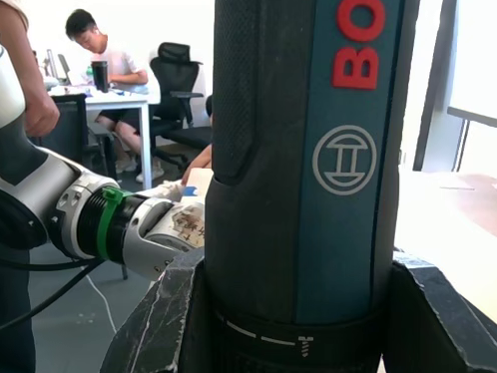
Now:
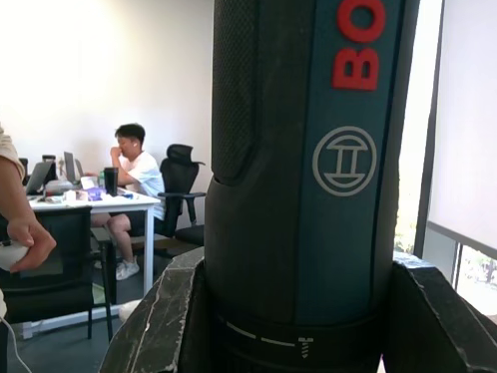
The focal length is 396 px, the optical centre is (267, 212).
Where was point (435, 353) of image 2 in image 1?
on the gripper
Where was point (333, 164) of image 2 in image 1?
moved
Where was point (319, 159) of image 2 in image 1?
moved
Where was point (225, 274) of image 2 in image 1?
on the gripper
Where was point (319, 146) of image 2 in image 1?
moved
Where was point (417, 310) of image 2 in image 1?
on the gripper
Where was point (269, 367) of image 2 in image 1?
on the gripper
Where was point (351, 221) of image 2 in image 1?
on the gripper
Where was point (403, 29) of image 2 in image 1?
on the gripper
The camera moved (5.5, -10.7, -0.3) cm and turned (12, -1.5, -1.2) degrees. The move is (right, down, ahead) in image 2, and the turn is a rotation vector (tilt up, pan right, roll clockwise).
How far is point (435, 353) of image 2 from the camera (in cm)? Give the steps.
Same point in image 1: it moves with the camera, so can't triangulate
Depth by eye ≈ 6.5 cm
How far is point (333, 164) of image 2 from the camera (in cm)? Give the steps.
Same point in image 1: it moved, so can't triangulate
Depth by eye ≈ 6.5 cm
